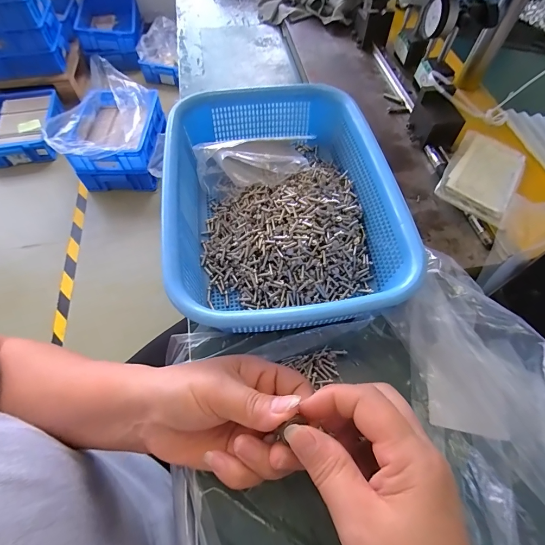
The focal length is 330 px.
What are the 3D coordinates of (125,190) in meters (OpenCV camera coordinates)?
(-0.669, -0.370, 1.506)

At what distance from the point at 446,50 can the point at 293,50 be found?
0.237 m

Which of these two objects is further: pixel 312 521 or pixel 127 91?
pixel 127 91

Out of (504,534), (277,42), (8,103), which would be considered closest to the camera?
(504,534)

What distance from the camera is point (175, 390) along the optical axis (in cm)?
22.1

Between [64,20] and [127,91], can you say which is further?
[64,20]

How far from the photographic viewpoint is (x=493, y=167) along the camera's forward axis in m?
0.377

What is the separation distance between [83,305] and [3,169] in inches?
36.12

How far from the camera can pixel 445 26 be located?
0.369m

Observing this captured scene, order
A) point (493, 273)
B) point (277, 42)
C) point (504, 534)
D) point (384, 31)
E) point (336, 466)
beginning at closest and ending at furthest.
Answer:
point (336, 466)
point (504, 534)
point (493, 273)
point (384, 31)
point (277, 42)

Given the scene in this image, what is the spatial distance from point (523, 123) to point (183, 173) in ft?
1.482

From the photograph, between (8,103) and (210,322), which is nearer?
(210,322)

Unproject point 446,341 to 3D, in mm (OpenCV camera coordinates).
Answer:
(147, 59, 283)

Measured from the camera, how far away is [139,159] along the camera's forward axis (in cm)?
133.5

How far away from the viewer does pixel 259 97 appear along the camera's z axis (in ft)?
1.293

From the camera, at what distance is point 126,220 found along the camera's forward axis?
1395mm

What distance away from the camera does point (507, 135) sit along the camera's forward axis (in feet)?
1.386

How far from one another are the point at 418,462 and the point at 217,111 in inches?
15.31

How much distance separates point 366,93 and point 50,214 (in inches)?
57.27

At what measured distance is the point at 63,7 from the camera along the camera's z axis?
1862 millimetres

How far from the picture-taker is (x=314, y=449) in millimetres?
188

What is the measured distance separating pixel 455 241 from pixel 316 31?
46.1 centimetres

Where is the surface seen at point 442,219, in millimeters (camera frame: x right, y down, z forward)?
(182, -57, 356)
